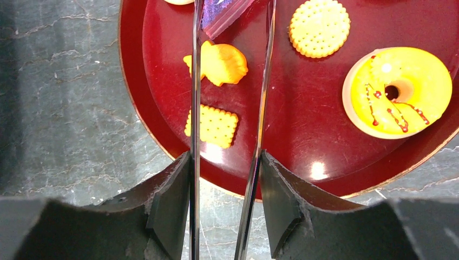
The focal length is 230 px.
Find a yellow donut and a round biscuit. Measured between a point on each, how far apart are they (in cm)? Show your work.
Yellow donut: at (398, 92), depth ≈ 18.1 cm
Round biscuit: at (319, 27), depth ≈ 18.9 cm
Gap in the image plane ≈ 8.0 cm
Depth gap = 18.9 − 18.1 = 0.8 cm
Distance = √(gap in the image plane² + depth gap²) = √(8.0² + 0.8²) = 8.0 cm
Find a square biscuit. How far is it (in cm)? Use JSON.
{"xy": [214, 125], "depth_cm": 21.6}
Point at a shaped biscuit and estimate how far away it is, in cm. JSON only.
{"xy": [224, 63], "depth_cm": 20.3}
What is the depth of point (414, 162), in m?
0.167
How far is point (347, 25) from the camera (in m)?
0.185
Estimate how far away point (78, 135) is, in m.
0.266
